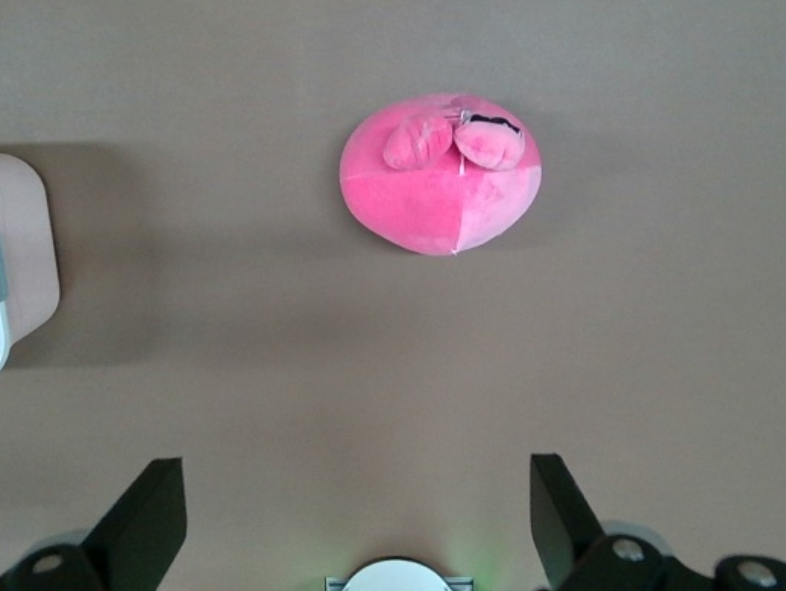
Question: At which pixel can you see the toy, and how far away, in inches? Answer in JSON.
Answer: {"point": [443, 176], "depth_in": 18.8}

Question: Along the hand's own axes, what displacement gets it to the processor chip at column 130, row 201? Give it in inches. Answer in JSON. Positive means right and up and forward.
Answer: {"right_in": null, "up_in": null, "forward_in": null}

